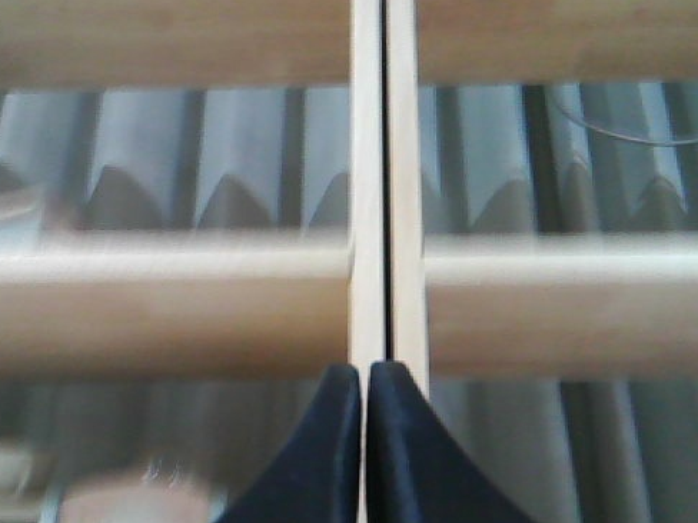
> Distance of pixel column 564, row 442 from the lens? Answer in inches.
26.9 inches.
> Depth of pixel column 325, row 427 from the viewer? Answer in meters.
0.094 meters.
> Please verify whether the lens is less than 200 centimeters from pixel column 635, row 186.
Yes.
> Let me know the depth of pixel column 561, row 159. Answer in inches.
32.7 inches.
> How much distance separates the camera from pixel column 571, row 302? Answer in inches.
17.8 inches.
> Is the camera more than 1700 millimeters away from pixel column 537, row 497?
No.
